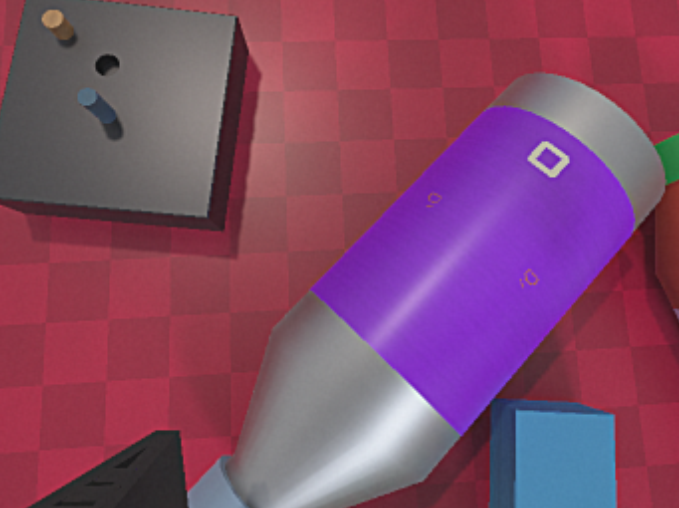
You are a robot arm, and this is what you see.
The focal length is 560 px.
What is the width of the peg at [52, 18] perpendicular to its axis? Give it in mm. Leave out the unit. 6
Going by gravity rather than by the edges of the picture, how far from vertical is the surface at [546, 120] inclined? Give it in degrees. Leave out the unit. 62
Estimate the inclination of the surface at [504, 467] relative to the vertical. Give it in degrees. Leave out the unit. 0
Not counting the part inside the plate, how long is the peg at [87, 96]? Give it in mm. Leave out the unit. 15
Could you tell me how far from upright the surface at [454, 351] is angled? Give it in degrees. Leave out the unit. 73
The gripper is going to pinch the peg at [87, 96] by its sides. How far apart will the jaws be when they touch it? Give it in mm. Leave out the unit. 5
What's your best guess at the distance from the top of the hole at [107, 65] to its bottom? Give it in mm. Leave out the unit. 5
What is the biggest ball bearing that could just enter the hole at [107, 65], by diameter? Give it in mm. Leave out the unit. 8
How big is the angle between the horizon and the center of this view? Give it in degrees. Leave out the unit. 83
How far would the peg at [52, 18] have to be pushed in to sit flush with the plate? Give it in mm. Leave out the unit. 8
